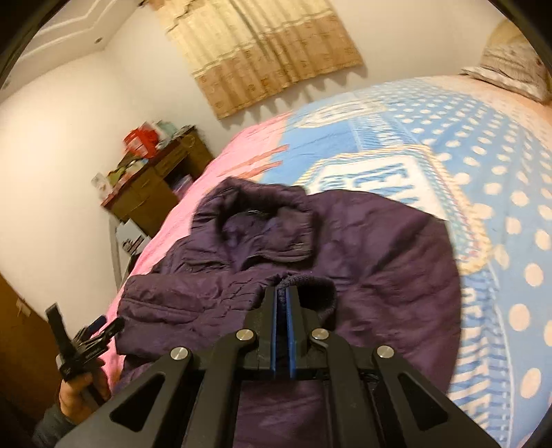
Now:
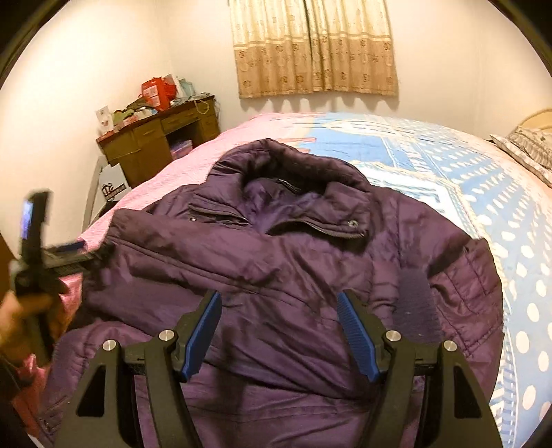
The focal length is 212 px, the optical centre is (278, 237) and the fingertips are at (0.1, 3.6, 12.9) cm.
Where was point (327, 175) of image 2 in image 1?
[275, 203]
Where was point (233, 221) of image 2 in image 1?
[216, 265]
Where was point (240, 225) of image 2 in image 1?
[219, 268]
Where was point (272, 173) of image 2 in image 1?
[242, 206]
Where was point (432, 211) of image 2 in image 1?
[384, 201]
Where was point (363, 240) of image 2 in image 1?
[310, 257]
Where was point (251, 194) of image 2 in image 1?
[227, 234]
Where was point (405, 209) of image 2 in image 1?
[351, 211]
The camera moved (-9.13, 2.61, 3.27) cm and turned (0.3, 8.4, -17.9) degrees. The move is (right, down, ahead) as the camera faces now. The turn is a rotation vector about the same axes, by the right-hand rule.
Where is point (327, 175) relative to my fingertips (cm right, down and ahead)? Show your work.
In image 1: (275, 203)
Lens distortion: small
Corrected for the turn = (275, 203) rotated by (-0.3, -8.4, 17.9) degrees = (255, 200)
Disparity in x = 255 - 327 = -72 px
Pixels from centre = 255 - 278 = -23 px
Depth = (focal length * move right - pixels from centre * move ahead) / disparity = (212 * (-9.13) - (-23) * 3.27) / (-72) = (-1935.56 - (-75.21)) / (-72) = -1860.35 / (-72) = 25.8 cm
Right of the camera ~ 6.3 cm
Down from the camera ~ -7.9 cm
From the fingertips = (right, down, depth) - fingertips = (6.3, -7.9, 25.8) - (0.1, 3.6, 12.9) = (6.2, -11.5, 12.9) cm
Between the fingers? no
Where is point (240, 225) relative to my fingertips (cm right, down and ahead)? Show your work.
In image 1: (219, 268)
Lens distortion: small
Corrected for the turn = (219, 268) rotated by (-0.3, -8.4, 17.9) degrees = (177, 245)
Disparity in x = 177 - 240 = -63 px
Pixels from centre = 177 - 278 = -101 px
Depth = (focal length * move right - pixels from centre * move ahead) / disparity = (212 * (-9.13) - (-101) * 3.27) / (-63) = (-1935.56 - (-330.27)) / (-63) = -1605.29 / (-63) = 25.5 cm
Right of the camera = (x - centre x) * depth / focal length = (240 - 278) * 25.5 / 212 = -4.6 cm
Down from the camera = (y - centre y) * depth / focal length = (225 - 237) * 25.5 / 212 = -1.4 cm
From the fingertips = (right, down, depth) - fingertips = (-4.6, -1.4, 25.5) - (0.1, 3.6, 12.9) = (-4.7, -5.0, 12.6) cm
Between the fingers? no
